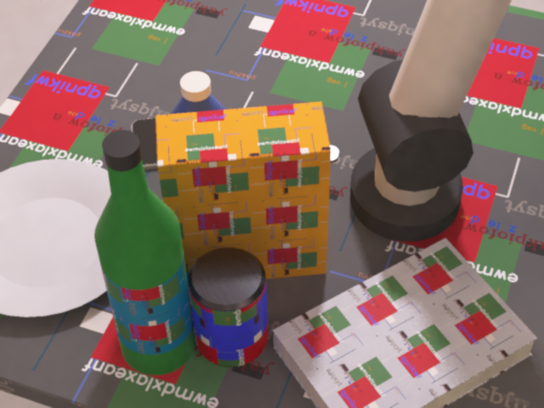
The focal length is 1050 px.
Q1. How far into the scene is the can located at (x=229, y=306), counting from the camera?
A1. 0.973 m.

Q2. Which is nearest the camera out of the box located at (x=250, y=184) and the plate located at (x=50, y=236)?
A2. The box.

Q3. depth of the bottle located at (x=143, y=264)
A3. 0.909 m.

Q4. Compute the depth of the point at (x=47, y=291) in camera coordinates.
A4. 1.112 m.

Q5. distance camera the point at (x=322, y=198)
A5. 1.029 m.

Q6. How much distance lies between the can located at (x=229, y=306) and the box located at (x=250, y=184), point to point?
A6. 0.119 m.

Q7. From this vantage point, how far off is the point at (x=466, y=385)?
A7. 1.021 m.

